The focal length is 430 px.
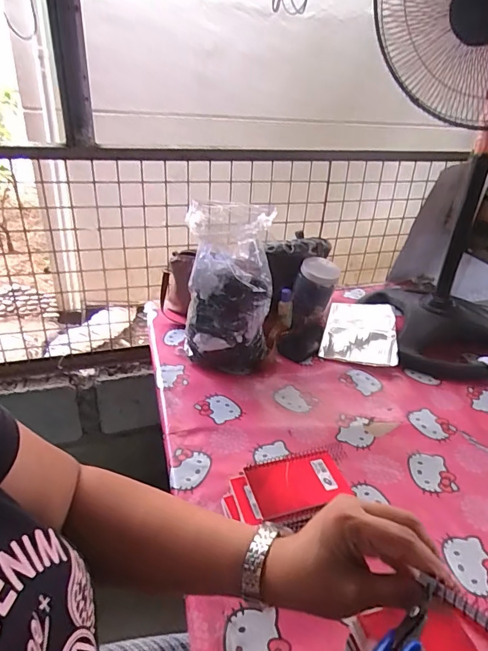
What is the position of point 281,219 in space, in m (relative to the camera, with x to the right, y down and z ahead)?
(0.098, -0.280, 1.123)

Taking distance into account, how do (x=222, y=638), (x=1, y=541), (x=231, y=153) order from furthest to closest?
1. (x=231, y=153)
2. (x=222, y=638)
3. (x=1, y=541)

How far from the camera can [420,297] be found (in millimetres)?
1104

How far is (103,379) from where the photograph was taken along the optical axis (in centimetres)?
118.4

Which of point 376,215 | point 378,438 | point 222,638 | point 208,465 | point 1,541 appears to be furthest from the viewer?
point 376,215

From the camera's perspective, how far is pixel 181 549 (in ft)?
1.123

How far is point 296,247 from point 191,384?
406 mm

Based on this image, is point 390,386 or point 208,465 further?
point 390,386

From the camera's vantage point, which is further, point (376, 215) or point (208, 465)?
point (376, 215)

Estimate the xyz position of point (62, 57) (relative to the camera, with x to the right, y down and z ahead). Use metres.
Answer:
(-0.333, -0.492, 0.782)

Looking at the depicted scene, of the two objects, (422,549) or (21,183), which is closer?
(422,549)

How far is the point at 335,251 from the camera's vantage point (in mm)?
1238

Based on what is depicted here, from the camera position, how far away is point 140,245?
3.476ft

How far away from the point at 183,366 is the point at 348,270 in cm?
64.3

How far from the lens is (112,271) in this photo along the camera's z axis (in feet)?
3.542

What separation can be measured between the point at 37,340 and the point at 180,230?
0.474m

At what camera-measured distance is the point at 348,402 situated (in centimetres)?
84.1

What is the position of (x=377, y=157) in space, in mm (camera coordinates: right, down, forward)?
(356, -447, 1136)

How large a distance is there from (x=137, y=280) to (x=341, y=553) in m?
0.927

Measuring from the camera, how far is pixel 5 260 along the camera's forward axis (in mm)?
992

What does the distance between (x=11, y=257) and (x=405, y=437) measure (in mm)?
937

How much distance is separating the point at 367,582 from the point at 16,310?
103.9 centimetres

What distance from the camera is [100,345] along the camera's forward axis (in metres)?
1.174
